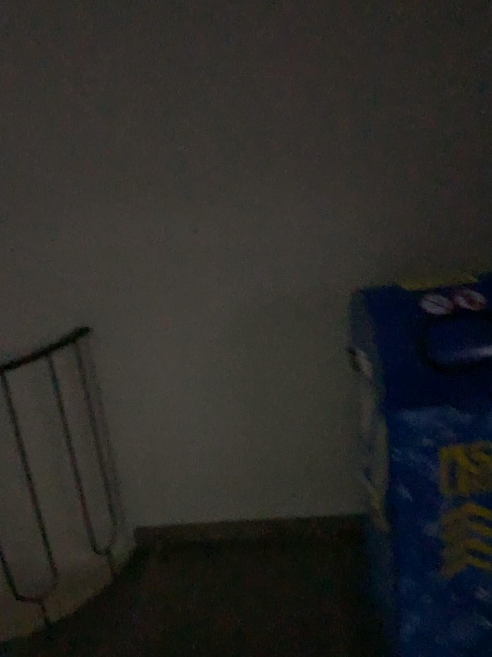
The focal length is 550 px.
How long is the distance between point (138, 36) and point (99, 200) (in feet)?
1.69

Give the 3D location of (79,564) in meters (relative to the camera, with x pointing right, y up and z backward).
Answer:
(-0.69, -1.01, -2.28)

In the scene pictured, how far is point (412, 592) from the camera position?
1453 millimetres

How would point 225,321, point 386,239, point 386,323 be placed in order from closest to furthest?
point 386,323 → point 386,239 → point 225,321

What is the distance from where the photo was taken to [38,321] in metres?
1.98

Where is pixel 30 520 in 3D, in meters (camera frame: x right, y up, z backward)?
(-0.88, -0.82, -2.26)

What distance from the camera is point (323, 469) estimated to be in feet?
6.75

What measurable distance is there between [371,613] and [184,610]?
62 cm

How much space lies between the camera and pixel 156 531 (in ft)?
7.17

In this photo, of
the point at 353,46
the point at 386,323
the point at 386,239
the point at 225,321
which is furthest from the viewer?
the point at 225,321

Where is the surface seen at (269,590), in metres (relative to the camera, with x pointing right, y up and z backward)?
(0.08, -0.93, -1.90)

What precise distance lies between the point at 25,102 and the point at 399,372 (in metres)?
1.43

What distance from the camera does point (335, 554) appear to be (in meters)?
1.99

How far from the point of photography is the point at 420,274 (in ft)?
5.95

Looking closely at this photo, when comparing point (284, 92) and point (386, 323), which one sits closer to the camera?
point (386, 323)

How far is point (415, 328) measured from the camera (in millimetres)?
1207

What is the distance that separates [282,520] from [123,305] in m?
1.02

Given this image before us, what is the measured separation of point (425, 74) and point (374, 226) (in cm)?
47

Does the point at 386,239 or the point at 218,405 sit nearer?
the point at 386,239

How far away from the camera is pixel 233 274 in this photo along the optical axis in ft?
6.13

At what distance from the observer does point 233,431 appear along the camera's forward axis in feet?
6.71

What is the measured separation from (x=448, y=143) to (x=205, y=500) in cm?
153
